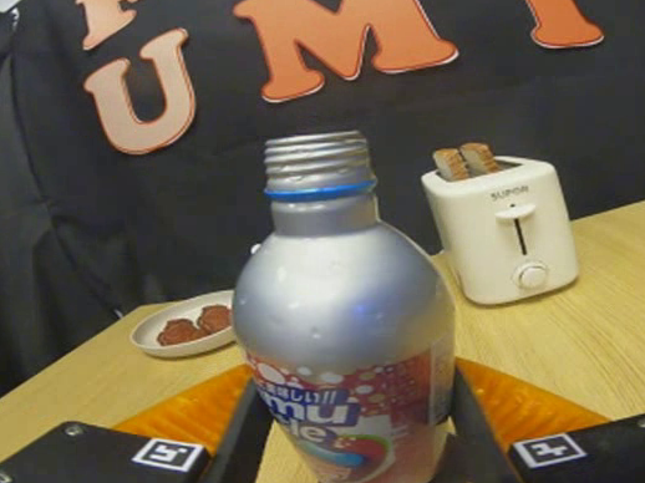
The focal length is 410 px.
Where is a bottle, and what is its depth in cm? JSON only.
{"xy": [344, 296], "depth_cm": 9.7}
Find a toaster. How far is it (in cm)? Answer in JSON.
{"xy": [499, 213], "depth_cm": 39.0}
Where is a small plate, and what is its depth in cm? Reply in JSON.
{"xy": [145, 334], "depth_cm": 60.1}
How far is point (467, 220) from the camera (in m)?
0.41
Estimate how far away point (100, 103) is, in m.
0.85
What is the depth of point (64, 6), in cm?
78.6
